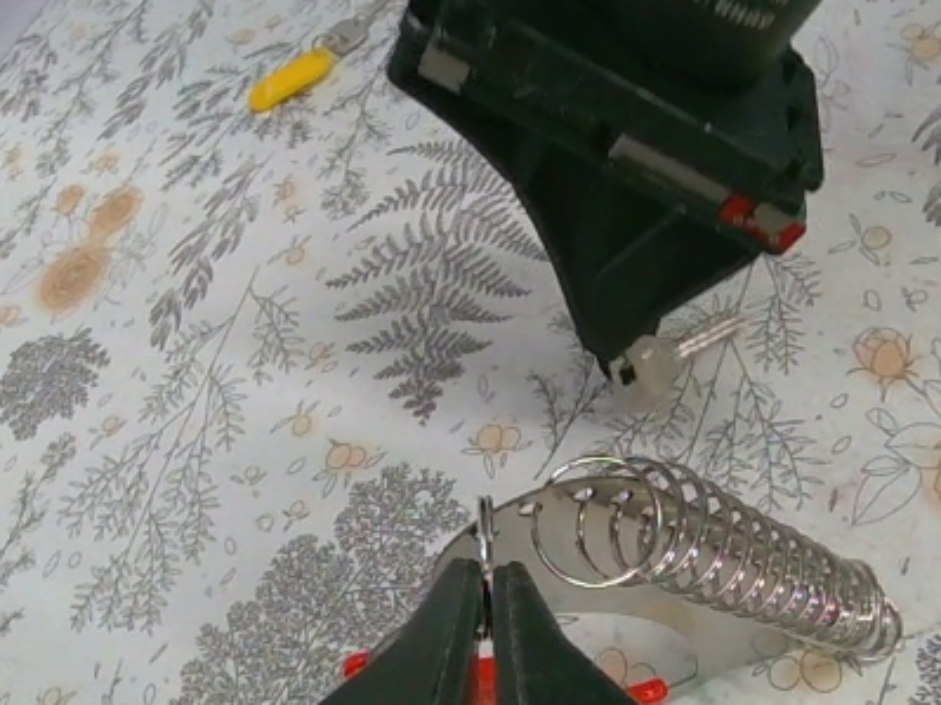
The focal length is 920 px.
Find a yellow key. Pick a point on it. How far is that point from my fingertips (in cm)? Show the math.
Where the fingertips would meet: pixel (482, 577), depth ≈ 14.9 cm
Yellow key: pixel (307, 71), depth ≈ 44.7 cm
Forward = object depth − fingertip depth = 44.7 − 14.9 = 29.8 cm
Right of the fingertips ≈ -9.3 cm
Down from the fingertips ≈ -21.0 cm
Straight-line distance = √(forward² + right² + down²) = √(29.8² + (-9.3)² + (-21.0)²) = 37.6 cm
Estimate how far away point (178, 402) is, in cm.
38.1
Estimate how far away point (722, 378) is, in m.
0.306
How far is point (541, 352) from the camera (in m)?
0.334
